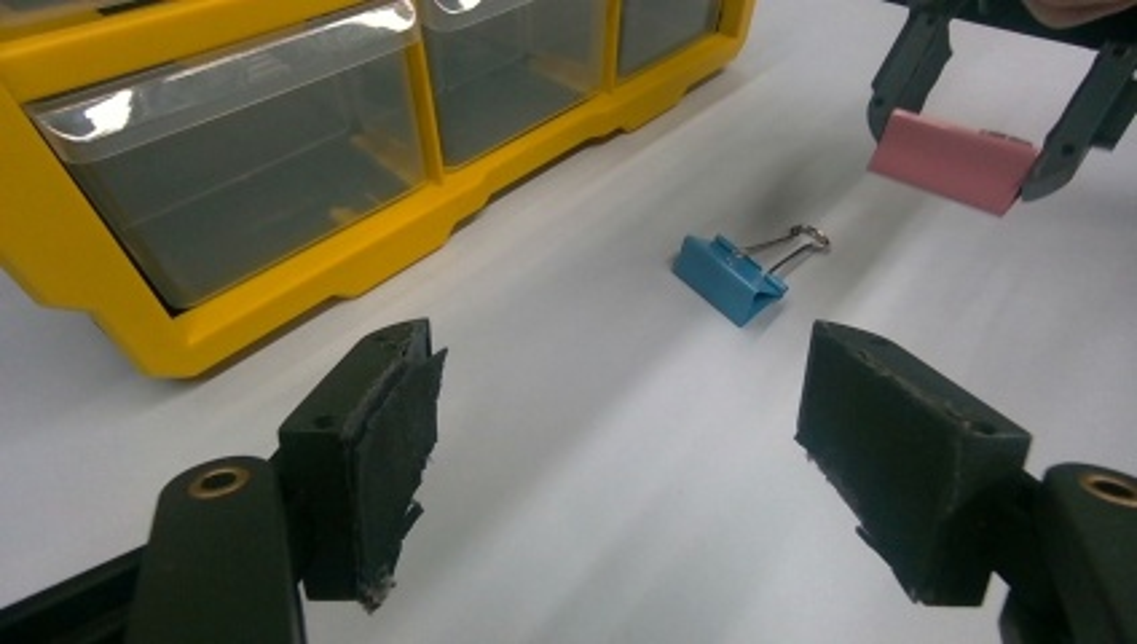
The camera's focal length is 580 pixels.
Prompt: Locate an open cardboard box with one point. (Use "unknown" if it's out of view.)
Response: unknown

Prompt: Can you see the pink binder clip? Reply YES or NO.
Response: YES

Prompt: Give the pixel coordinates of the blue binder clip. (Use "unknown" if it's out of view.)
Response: x=730, y=277

